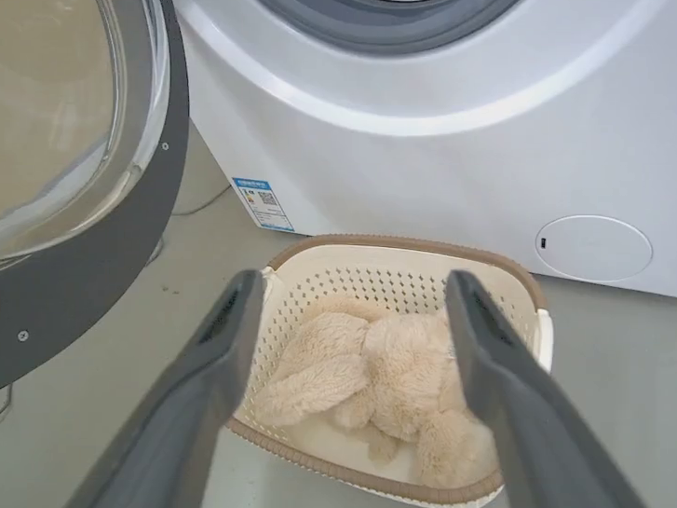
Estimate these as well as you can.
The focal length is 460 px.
The distance from the camera to point (334, 245) is 0.525 metres.
The camera sees the beige plush toy near (385, 375) at a depth of 0.431 metres.
Point (158, 336) appears at a camera distance of 0.718 metres.
